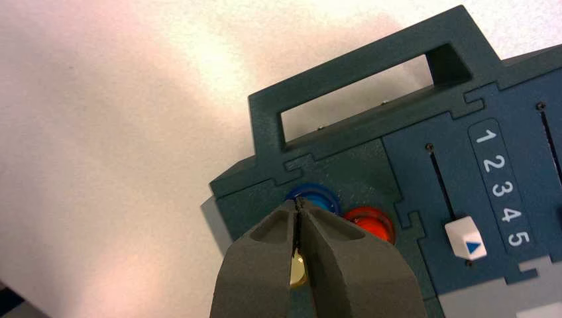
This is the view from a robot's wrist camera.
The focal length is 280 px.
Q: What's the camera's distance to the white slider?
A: Close to 141 mm.
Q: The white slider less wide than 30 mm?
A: Yes.
